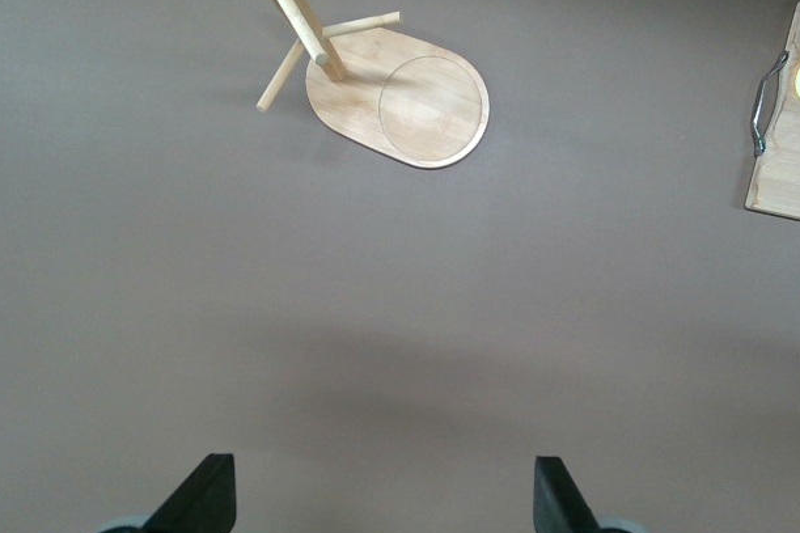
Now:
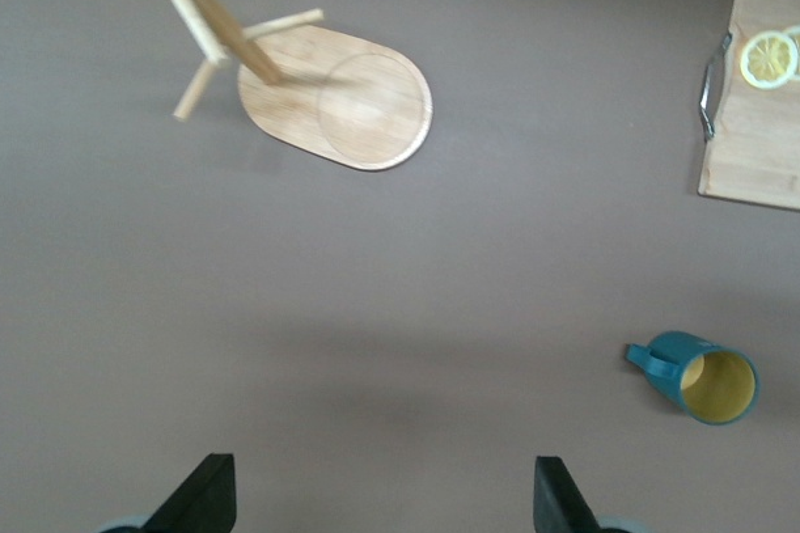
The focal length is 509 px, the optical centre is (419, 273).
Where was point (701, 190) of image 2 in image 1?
[748, 204]
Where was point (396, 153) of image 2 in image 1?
[451, 153]
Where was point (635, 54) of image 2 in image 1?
[690, 68]
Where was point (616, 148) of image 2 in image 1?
[665, 159]
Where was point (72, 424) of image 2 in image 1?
[127, 395]
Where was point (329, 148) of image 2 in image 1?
[388, 145]
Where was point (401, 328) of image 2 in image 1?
[446, 321]
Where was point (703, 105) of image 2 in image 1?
[755, 120]
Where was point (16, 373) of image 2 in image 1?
[78, 343]
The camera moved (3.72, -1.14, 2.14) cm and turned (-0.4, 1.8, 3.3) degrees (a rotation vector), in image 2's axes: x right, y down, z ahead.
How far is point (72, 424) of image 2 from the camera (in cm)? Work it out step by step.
Match in image 1: (127, 395)
Lens distortion: small
With the camera's turn undone = (127, 395) rotated by (0.4, -1.8, -3.3) degrees = (114, 411)
Parallax in x = 114 - 72 = 42 px
Pixels from centre = 114 - 419 = -305 px
Depth = (focal length * move right - pixels from centre * move ahead) / parallax = (509 * 3.72 - (-305) * 2.14) / 42 = (1893.48 - (-652.7)) / 42 = 2546.18 / 42 = 60.6 cm
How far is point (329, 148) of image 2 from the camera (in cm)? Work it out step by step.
Match in image 1: (388, 145)
Lens distortion: small
With the camera's turn undone = (388, 145) rotated by (0.4, -1.8, -3.3) degrees = (364, 143)
Parallax in x = 364 - 329 = 35 px
Pixels from centre = 364 - 419 = -55 px
Depth = (focal length * move right - pixels from centre * move ahead) / parallax = (509 * 3.72 - (-55) * 2.14) / 35 = (1893.48 - (-117.7)) / 35 = 2011.18 / 35 = 57.5 cm
